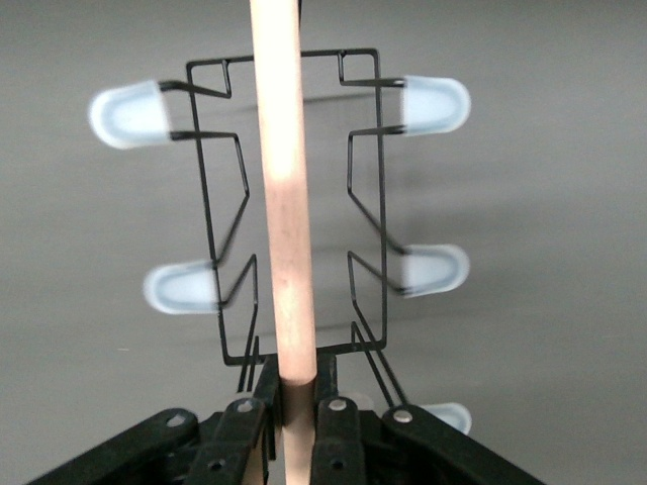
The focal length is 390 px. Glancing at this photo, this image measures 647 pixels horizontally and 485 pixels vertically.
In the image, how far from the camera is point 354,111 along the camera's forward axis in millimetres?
376

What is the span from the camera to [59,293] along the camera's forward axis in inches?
16.42

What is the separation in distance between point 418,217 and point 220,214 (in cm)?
20.0

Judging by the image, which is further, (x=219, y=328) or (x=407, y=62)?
(x=219, y=328)

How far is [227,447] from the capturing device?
93mm

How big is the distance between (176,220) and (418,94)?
30.8cm

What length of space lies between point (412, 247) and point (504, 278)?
4.14 inches

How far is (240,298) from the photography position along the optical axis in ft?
1.373

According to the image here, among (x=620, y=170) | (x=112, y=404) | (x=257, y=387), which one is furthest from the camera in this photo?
(x=112, y=404)

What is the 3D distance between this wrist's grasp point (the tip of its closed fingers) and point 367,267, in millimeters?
251

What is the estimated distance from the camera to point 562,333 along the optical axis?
0.428 meters

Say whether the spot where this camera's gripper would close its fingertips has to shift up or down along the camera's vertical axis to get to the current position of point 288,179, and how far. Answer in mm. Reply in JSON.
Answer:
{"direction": "up", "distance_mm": 83}

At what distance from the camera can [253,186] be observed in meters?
0.392

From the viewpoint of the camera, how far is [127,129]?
0.479 feet

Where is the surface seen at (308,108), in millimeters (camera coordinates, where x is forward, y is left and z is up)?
(375, 17, 133)

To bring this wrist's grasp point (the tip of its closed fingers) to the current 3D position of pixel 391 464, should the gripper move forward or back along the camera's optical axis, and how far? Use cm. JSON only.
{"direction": "back", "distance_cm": 5.7}

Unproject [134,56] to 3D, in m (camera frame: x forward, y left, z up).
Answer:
(0.365, 0.180, 0.179)

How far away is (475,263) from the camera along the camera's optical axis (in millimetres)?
409

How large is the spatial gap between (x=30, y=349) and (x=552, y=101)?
1.983 feet

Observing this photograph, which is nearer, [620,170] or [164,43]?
[164,43]

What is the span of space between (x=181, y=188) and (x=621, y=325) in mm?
492

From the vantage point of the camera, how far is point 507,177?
0.389 m

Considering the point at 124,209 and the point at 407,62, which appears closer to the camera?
the point at 407,62

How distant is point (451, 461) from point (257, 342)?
34.9cm

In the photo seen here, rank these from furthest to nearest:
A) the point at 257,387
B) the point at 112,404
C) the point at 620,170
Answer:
the point at 112,404, the point at 620,170, the point at 257,387

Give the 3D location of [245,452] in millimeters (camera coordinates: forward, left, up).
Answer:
(92, 19, -48)

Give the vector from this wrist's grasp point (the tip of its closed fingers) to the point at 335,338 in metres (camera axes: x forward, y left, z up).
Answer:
(0.264, -0.020, -0.039)
